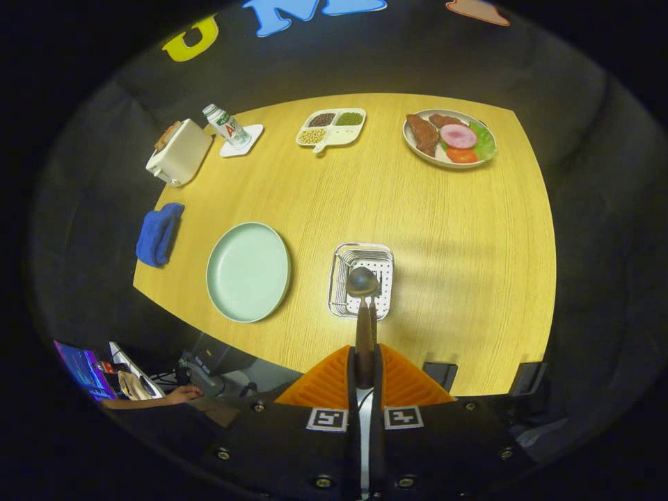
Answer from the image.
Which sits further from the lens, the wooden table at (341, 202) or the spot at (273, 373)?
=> The spot at (273, 373) is the farther one.
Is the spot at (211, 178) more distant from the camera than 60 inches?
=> no
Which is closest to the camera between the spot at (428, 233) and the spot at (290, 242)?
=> Closer: the spot at (428, 233)
